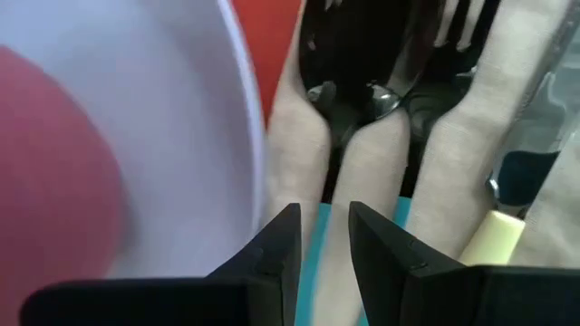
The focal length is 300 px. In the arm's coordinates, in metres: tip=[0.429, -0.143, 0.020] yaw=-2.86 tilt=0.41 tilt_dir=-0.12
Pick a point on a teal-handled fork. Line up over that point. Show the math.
Teal-handled fork: at (435, 91)
Where the gripper would land: (330, 204)
Offset right in the picture ≈ 0.035 m
Offset up in the picture ≈ 0.044 m
Picture right, in the arm's axes = (cos(yaw), sin(yaw)) = (cos(-2.86), sin(-2.86)) = (-0.961, -0.278)
Picture up, in the arm's axes = (-sin(yaw), cos(yaw)) = (0.278, -0.961)
Move = offset right · picture right + offset up · picture up = 0.035 · (-0.961, -0.278) + 0.044 · (0.278, -0.961) = (-0.021, -0.052) m
Target = tip + move = (0.429, -0.143) + (-0.021, -0.052) = (0.408, -0.195) m
Length of the move = √((-0.021)² + (-0.052)²) = 0.056 m
Already lined up (within 0.02 m)? 0.056 ≥ 0.02, so no
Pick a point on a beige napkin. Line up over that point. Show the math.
Beige napkin: at (290, 136)
Where the gripper would land: (330, 204)
Offset right in the picture ≈ -0.016 m
Offset up in the picture ≈ 0.027 m
Picture right, in the arm's axes = (cos(yaw), sin(yaw)) = (cos(-2.86), sin(-2.86)) = (-0.961, -0.278)
Picture up, in the arm's axes = (-sin(yaw), cos(yaw)) = (0.278, -0.961)
Move = offset right · picture right + offset up · picture up = -0.016 · (-0.961, -0.278) + 0.027 · (0.278, -0.961) = (0.023, -0.021) m
Target = tip + move = (0.429, -0.143) + (0.023, -0.021) = (0.452, -0.164) m
Length of the move = √(0.023² + (-0.021)²) = 0.031 m
Already lined up (within 0.02 m)? 0.031 ≥ 0.02, so no
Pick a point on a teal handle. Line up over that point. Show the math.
Teal handle: at (314, 263)
Where the gripper would land: (330, 204)
Offset right in the picture ≈ -0.007 m
Offset up in the picture ≈ -0.027 m
Picture right, in the arm's axes = (cos(yaw), sin(yaw)) = (cos(-2.86), sin(-2.86)) = (-0.961, -0.278)
Picture up, in the arm's axes = (-sin(yaw), cos(yaw)) = (0.278, -0.961)
Move = offset right · picture right + offset up · picture up = -0.007 · (-0.961, -0.278) + (-0.027) · (0.278, -0.961) = (-0.001, 0.028) m
Target = tip + move = (0.429, -0.143) + (-0.001, 0.028) = (0.428, -0.115) m
Length of the move = √((-0.001)² + 0.028²) = 0.028 m
Already lined up (within 0.02 m)? 0.028 ≥ 0.02, so no
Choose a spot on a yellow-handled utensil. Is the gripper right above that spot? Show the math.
Yellow-handled utensil: at (494, 237)
Where the gripper would land: (330, 204)
Offset right in the picture ≈ 0.056 m
Offset up in the picture ≈ -0.004 m
Picture right, in the arm's axes = (cos(yaw), sin(yaw)) = (cos(-2.86), sin(-2.86)) = (-0.961, -0.278)
Picture up, in the arm's axes = (-sin(yaw), cos(yaw)) = (0.278, -0.961)
Move = offset right · picture right + offset up · picture up = 0.056 · (-0.961, -0.278) + (-0.004) · (0.278, -0.961) = (-0.055, -0.012) m
Target = tip + move = (0.429, -0.143) + (-0.055, -0.012) = (0.374, -0.155) m
Length of the move = √((-0.055)² + (-0.012)²) = 0.056 m
Lined up (within 0.02 m)? 0.056 ≥ 0.02, so no
